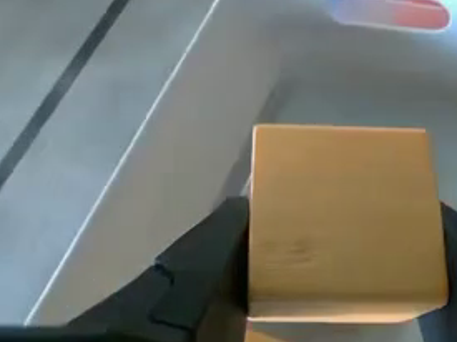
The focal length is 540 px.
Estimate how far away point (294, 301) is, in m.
0.084
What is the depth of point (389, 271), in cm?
8.4
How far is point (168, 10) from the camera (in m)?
1.891
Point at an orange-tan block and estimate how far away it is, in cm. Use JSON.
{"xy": [346, 218], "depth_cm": 8.9}
